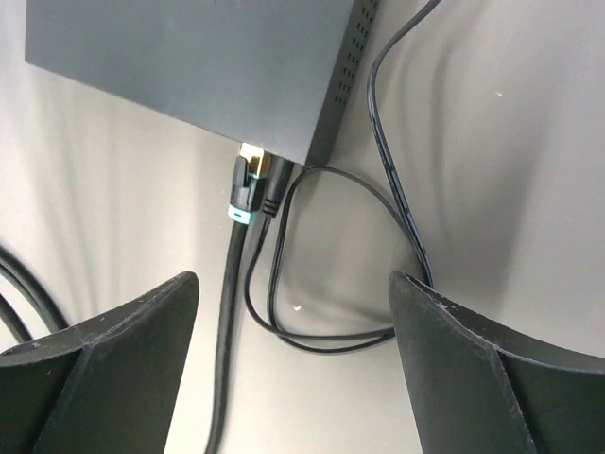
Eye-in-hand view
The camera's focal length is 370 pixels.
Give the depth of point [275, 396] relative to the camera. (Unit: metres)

0.187m.

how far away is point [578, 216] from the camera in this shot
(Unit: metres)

0.123m.

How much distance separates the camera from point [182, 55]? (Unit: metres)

0.145m.

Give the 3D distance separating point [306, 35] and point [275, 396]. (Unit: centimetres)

16.4cm.

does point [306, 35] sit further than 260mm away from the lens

No.

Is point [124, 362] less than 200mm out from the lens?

Yes.

